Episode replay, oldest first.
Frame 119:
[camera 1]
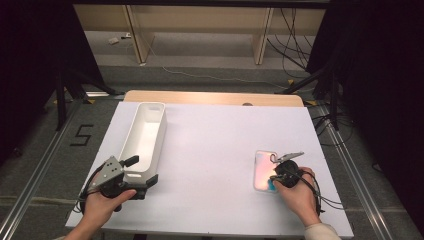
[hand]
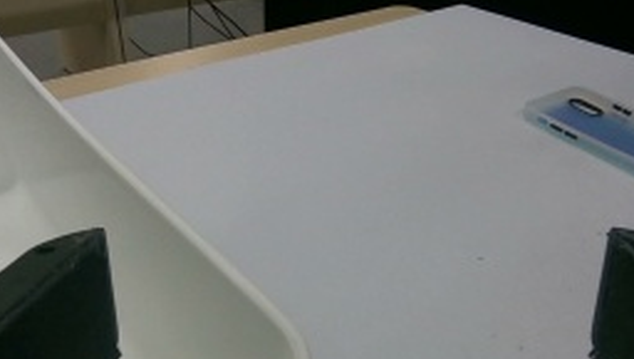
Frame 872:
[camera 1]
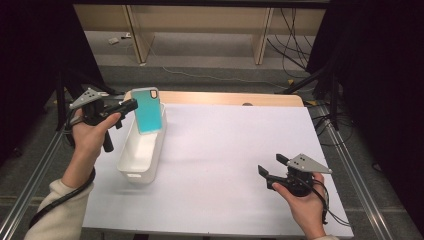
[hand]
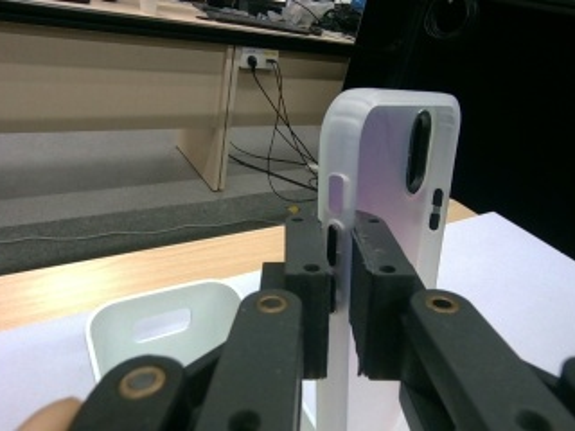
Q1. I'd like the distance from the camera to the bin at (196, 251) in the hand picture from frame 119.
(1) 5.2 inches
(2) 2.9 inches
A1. (1)

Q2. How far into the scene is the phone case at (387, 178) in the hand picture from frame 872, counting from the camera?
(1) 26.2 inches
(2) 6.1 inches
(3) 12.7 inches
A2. (2)

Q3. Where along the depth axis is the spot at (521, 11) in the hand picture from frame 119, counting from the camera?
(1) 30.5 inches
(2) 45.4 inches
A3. (2)

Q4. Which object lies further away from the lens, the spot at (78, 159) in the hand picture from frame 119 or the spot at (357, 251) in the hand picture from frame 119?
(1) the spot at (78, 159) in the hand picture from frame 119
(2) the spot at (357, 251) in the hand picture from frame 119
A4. (2)

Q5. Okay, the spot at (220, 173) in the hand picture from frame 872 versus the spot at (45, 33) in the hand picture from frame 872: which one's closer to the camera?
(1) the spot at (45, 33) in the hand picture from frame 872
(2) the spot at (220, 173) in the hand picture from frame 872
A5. (1)

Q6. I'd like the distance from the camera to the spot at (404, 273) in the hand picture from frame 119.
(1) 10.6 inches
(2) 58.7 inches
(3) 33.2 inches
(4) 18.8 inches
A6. (1)

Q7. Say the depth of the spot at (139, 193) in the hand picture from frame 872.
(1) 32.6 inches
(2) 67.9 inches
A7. (2)

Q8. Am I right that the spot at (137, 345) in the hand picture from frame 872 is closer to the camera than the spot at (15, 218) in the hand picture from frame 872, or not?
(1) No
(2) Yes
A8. (2)

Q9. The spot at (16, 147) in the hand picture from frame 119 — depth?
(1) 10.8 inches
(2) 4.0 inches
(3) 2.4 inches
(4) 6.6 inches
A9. (1)

